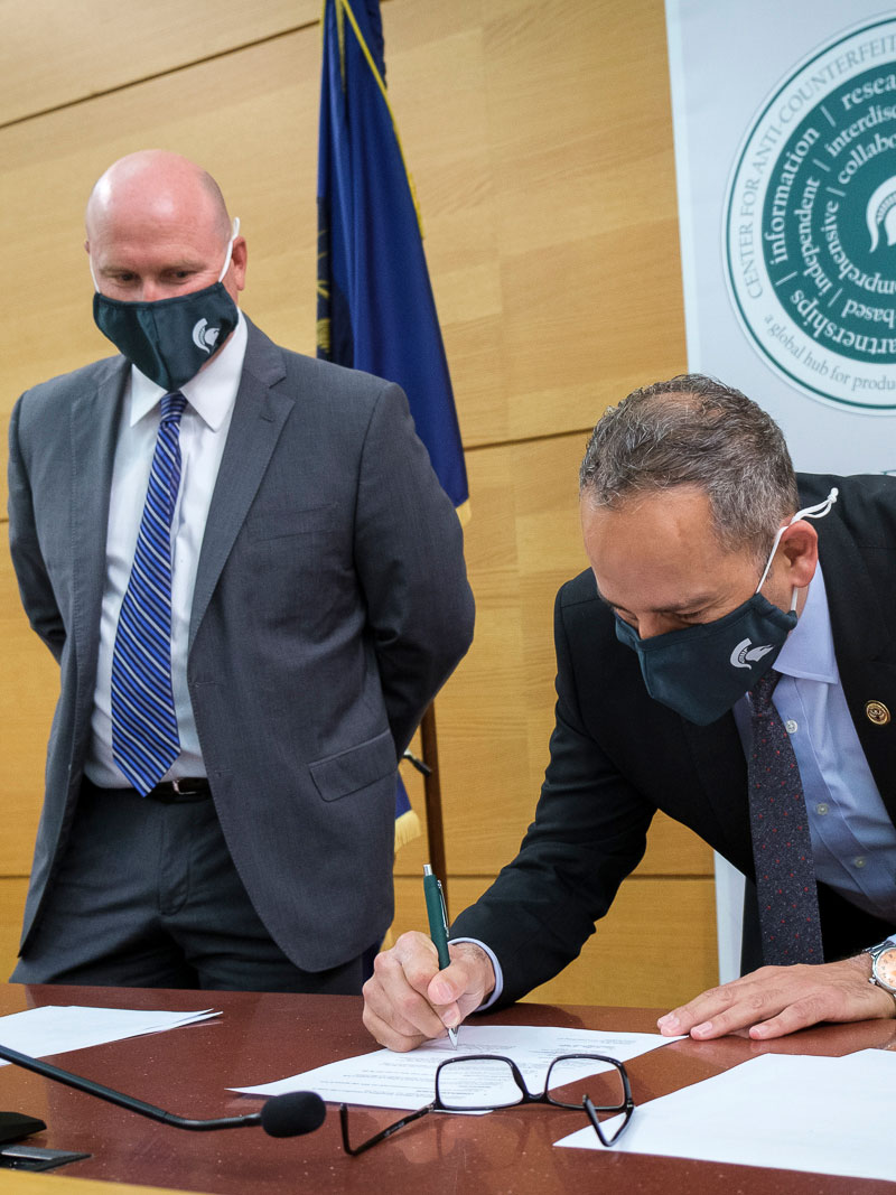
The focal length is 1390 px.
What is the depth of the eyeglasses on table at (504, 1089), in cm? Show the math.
Endpoints: (339, 1108), (633, 1099)
True span ≈ 21.4 cm
Span in pixels = sqrt((633 - 339)^2 + (1108 - 1099)^2) = 294 px
Depth = focal length * true span / span in pixels = 1390 * 21.4 / 294 = 101.2 cm
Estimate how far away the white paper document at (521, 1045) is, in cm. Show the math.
Endpoints: (247, 1093), (652, 1033)
True span ≈ 32.9 cm
Span in pixels = sqrt((652 - 247)^2 + (1093 - 1033)^2) = 409 px
Depth = focal length * true span / span in pixels = 1390 * 32.9 / 409 = 111.8 cm
